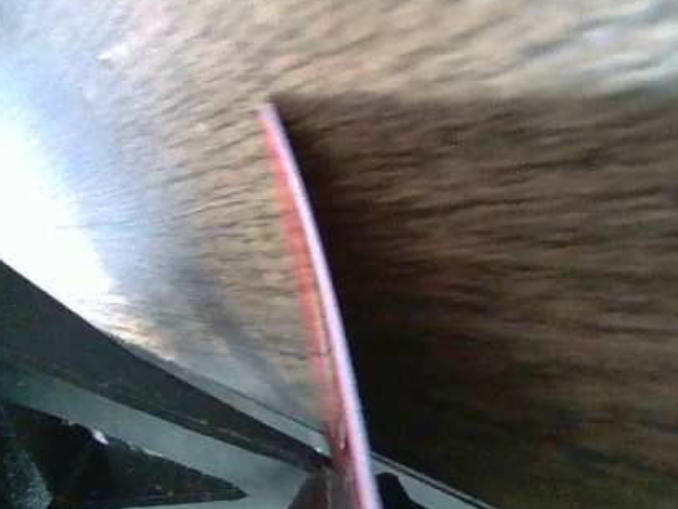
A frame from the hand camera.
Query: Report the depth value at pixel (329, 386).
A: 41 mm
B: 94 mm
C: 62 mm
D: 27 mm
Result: B: 94 mm
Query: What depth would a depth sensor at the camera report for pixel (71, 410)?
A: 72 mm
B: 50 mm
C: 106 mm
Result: C: 106 mm
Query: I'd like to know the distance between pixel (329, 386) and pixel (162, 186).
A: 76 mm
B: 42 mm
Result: B: 42 mm
